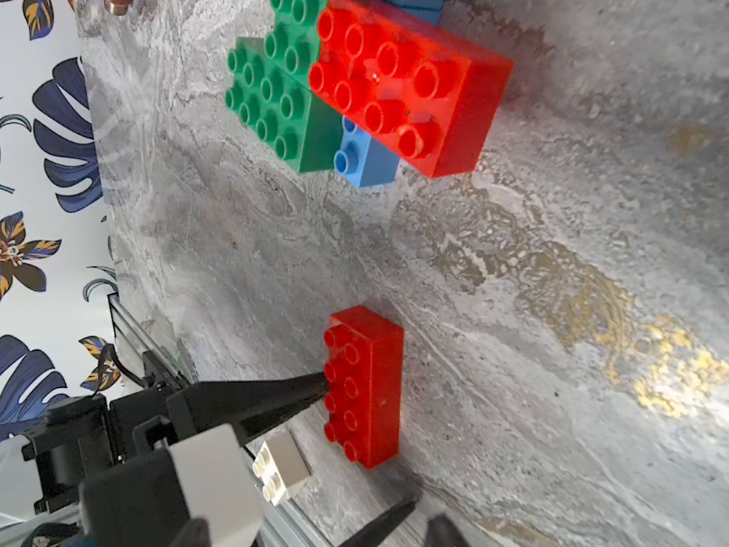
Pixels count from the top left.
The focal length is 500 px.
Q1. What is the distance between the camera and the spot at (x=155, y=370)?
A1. Depth: 0.58 metres.

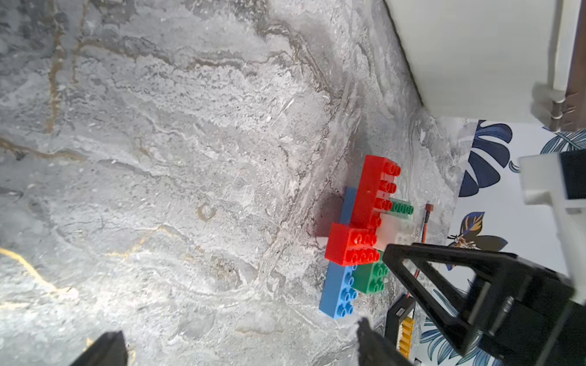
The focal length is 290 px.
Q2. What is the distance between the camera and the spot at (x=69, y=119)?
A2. Depth: 0.12 metres.

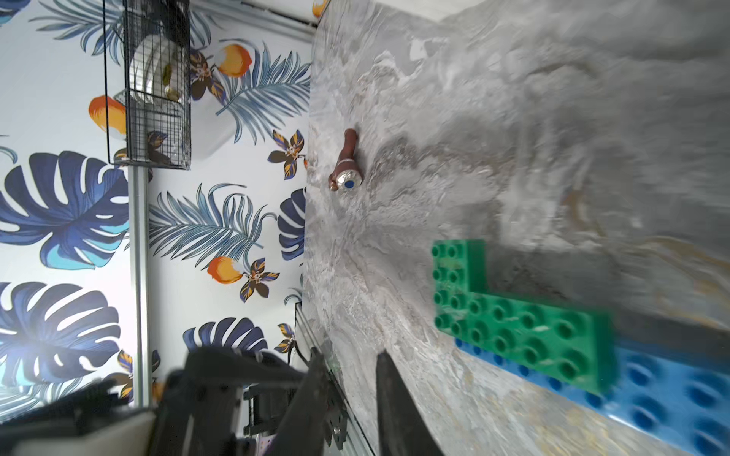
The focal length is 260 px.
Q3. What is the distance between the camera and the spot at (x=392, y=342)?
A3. Depth: 0.31 metres.

